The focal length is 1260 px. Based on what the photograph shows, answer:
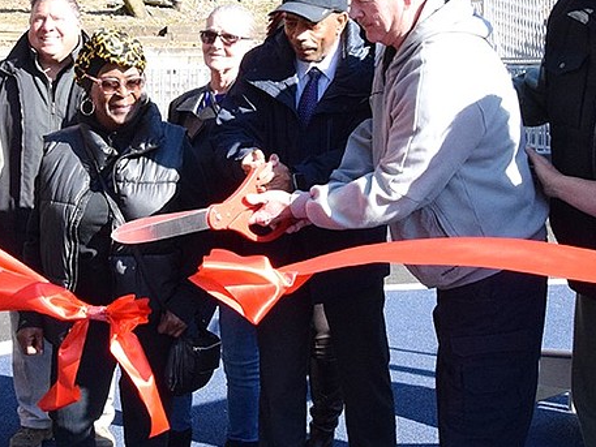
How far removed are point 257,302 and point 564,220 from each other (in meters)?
1.02

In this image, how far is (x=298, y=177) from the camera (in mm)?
4331

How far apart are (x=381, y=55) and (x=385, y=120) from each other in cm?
32

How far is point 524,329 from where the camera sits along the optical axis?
154 inches

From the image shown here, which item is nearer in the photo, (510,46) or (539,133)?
(539,133)

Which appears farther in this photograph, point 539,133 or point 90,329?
point 539,133

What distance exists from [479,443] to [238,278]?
899 millimetres

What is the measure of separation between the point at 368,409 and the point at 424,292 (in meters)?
5.44

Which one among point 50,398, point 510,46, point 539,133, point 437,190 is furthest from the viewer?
point 510,46

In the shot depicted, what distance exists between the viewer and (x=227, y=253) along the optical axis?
3.92 meters

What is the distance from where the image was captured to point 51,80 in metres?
5.29

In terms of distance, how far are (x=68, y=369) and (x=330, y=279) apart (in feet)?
3.15

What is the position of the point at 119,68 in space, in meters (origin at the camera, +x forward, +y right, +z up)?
(4.29, -0.61, 0.53)

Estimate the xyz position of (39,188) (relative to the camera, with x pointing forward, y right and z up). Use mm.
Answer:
(4443, -916, 125)

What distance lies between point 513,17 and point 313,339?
17.4m

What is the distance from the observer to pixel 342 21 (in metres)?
4.56

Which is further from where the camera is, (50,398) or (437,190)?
(50,398)

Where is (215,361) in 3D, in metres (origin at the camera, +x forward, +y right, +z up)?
(4.53, -0.30, -0.50)

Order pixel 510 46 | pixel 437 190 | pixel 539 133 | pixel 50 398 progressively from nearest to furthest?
pixel 437 190 → pixel 50 398 → pixel 539 133 → pixel 510 46

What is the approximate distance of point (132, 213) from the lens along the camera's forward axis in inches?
172

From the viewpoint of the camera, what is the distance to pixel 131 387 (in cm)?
449

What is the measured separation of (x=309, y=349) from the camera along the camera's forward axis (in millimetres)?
4608

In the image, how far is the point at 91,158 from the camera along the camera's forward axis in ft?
14.4
